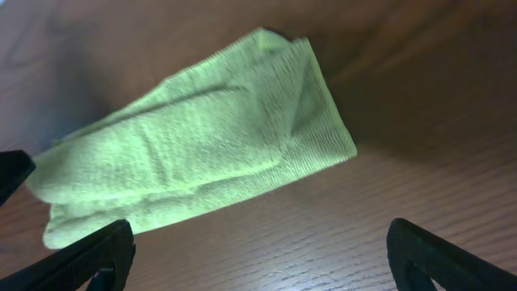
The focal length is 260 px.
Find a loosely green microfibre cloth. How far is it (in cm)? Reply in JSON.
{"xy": [236, 129], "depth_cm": 20.9}
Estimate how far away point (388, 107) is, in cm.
17.4
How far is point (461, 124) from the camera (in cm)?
15.9
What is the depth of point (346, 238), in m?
0.176
